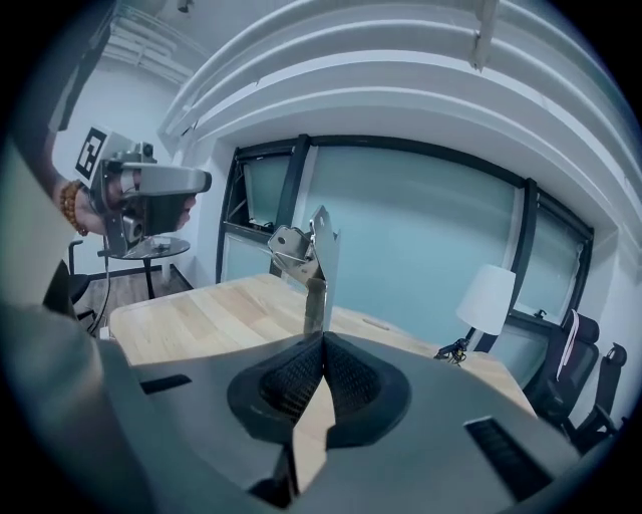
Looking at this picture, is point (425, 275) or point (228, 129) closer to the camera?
point (425, 275)

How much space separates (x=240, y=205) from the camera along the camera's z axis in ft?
5.317

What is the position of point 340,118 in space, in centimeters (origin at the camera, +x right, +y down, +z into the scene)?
(10.9, -84.8, 73.0)

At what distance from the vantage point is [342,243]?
42.05 inches

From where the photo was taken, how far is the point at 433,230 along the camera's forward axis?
806 millimetres

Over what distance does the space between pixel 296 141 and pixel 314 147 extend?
0.162 m

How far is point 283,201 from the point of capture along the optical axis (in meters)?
1.137

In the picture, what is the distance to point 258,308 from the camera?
54.1cm

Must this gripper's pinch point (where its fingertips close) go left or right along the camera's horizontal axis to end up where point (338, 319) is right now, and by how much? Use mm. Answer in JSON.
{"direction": "right", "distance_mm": 74}

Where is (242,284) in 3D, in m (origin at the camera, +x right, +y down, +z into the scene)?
(-0.391, 0.129, 0.684)

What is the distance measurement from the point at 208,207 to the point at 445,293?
2.190 m

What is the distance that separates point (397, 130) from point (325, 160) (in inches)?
22.12

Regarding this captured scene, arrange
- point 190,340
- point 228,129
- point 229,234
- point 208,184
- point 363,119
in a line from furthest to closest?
point 229,234 > point 228,129 > point 363,119 > point 190,340 > point 208,184

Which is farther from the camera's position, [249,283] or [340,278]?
[340,278]

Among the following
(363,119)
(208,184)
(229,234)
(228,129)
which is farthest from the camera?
(229,234)

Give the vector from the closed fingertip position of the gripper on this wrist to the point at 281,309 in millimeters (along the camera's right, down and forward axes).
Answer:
(-159, 154, 474)

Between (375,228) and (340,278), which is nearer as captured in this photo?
(375,228)

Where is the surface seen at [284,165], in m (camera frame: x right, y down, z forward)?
(-0.351, -0.856, 1.247)

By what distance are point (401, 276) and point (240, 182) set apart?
73.60 inches

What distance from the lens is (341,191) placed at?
1.033 m

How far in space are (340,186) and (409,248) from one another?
640 mm

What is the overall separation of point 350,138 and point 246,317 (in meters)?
1.221

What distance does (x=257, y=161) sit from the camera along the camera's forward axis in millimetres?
1377

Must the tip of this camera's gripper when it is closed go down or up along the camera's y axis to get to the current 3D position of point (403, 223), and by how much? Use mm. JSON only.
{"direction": "up", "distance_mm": 274}

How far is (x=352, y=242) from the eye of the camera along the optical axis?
3.404 ft

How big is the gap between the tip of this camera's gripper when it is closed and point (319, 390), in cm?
31.3

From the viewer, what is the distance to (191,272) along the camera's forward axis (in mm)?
1393
